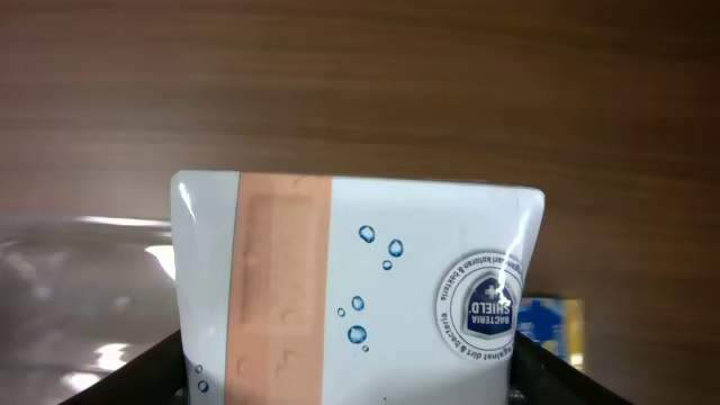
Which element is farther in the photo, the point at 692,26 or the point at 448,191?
the point at 692,26

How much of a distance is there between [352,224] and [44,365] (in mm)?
392

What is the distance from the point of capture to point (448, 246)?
0.076 m

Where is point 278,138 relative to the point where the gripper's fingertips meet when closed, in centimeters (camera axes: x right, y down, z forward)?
(-7.5, -9.5, 25.8)

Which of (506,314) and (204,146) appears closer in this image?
(506,314)

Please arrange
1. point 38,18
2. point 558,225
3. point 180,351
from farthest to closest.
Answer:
point 38,18 > point 558,225 > point 180,351

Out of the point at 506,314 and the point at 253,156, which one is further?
the point at 253,156

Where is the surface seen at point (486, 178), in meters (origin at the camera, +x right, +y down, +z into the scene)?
(0.119, -0.021, 0.333)

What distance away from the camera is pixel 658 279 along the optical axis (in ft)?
1.007

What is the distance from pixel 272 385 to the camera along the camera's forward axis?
74 millimetres

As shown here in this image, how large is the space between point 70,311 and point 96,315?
0.083ft

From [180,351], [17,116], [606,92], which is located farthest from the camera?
[17,116]

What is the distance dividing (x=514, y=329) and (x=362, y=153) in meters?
0.278

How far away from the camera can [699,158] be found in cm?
32.7

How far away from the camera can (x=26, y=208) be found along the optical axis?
352mm

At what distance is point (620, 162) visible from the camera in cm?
32.9

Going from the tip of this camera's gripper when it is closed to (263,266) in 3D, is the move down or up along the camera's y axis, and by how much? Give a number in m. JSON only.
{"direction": "up", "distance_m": 0.021}

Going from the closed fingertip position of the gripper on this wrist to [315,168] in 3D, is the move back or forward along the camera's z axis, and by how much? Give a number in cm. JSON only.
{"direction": "forward", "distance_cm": 24.9}

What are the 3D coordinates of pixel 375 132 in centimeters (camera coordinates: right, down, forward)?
(1.8, -6.6, 34.8)

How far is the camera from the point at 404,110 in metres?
0.352

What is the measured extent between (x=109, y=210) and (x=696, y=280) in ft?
1.733

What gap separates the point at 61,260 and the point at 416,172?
34.2 cm

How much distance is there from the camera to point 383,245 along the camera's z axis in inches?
3.01

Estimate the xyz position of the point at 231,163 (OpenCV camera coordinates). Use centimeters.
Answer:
(-12.0, -3.6, 35.0)

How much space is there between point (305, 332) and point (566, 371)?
4.9 centimetres

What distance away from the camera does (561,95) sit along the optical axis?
13.63 inches

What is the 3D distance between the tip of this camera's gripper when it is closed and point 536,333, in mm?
239
